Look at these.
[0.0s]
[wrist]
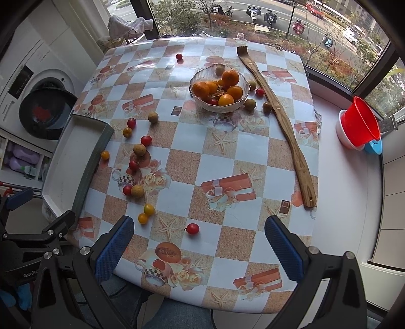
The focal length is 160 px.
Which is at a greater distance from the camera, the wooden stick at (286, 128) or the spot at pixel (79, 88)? the spot at pixel (79, 88)
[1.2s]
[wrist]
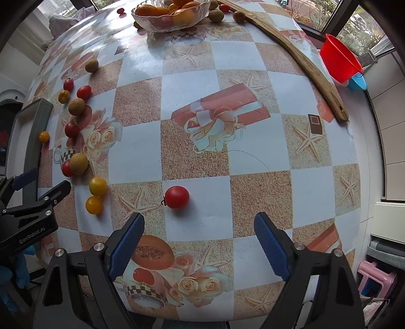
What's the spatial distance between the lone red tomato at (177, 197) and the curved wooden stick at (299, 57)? 24.4 cm
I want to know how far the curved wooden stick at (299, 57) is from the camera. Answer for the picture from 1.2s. 13.8 cm
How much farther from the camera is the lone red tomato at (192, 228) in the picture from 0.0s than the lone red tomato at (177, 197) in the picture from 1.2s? 12.8 cm
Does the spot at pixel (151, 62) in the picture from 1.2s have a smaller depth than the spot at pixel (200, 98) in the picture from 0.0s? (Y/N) Y
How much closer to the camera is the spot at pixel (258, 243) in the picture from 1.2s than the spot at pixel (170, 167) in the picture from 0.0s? 16.9 cm
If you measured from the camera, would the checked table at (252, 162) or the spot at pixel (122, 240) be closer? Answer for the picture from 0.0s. the spot at pixel (122, 240)
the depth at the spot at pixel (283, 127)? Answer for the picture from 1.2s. 14.5 cm
